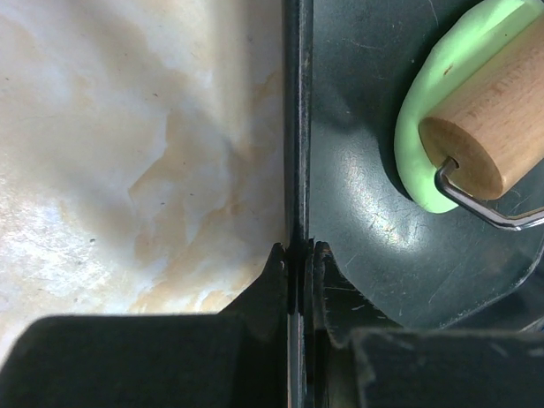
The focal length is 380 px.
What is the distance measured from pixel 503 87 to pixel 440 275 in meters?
0.122

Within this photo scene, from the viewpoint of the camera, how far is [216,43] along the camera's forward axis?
11.1cm

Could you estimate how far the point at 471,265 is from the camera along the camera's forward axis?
0.224 meters

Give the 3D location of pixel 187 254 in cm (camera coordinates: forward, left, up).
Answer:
(13.8, 2.9, -1.8)

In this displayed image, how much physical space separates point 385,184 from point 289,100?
2.82 inches

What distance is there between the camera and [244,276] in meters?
0.154

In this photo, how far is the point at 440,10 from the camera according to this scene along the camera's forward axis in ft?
0.444

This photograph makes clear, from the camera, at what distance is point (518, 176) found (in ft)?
0.413

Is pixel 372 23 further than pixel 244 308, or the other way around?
pixel 372 23

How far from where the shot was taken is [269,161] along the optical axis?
136 mm

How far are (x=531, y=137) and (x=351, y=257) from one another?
0.087 m

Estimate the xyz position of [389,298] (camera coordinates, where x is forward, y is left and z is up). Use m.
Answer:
(0.200, -0.063, -0.050)

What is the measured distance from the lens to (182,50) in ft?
0.354

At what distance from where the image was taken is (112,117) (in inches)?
4.27

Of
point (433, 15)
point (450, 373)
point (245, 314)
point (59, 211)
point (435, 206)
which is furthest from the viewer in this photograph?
point (435, 206)

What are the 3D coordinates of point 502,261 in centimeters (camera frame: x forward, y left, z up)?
(24.1, -15.4, -3.9)

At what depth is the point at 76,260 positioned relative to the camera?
0.401ft

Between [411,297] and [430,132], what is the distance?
0.107 metres

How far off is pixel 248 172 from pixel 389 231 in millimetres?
81

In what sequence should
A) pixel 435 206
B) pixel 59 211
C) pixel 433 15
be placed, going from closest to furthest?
1. pixel 59 211
2. pixel 433 15
3. pixel 435 206

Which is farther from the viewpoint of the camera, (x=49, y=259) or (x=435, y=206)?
(x=435, y=206)

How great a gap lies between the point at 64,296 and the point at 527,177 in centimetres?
23.3

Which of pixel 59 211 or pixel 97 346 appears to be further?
pixel 59 211
